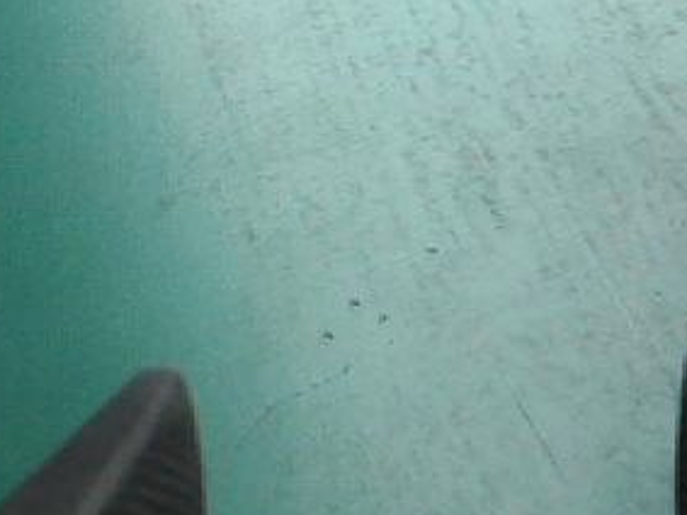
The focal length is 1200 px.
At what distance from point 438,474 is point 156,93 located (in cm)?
18.3

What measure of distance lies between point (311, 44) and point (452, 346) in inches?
5.68

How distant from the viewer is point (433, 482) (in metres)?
0.32

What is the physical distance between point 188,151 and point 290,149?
35 mm

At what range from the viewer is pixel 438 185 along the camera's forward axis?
1.270 ft

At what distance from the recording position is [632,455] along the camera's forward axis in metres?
0.32

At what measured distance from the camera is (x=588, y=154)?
38.8 centimetres

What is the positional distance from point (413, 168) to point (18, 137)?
5.56 inches

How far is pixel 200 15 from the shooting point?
45.8 cm

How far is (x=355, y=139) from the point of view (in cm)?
40.5

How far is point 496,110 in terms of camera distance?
0.41 metres

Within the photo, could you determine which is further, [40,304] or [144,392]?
[40,304]

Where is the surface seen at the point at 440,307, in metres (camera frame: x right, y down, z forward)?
(0.029, 0.015, 0.357)

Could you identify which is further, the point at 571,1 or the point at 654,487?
the point at 571,1

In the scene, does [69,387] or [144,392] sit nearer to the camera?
[144,392]

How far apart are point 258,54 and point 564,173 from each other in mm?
127

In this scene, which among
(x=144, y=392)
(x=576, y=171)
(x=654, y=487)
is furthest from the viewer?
(x=576, y=171)

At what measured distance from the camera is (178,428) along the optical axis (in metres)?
0.11

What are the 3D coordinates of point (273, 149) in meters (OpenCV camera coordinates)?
(-0.024, -0.037, 0.407)

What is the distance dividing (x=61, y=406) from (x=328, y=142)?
12.1cm

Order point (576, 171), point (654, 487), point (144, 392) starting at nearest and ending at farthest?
point (144, 392)
point (654, 487)
point (576, 171)

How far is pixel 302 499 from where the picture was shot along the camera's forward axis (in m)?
0.33

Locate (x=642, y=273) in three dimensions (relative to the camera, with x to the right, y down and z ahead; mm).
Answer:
(89, 5, 355)
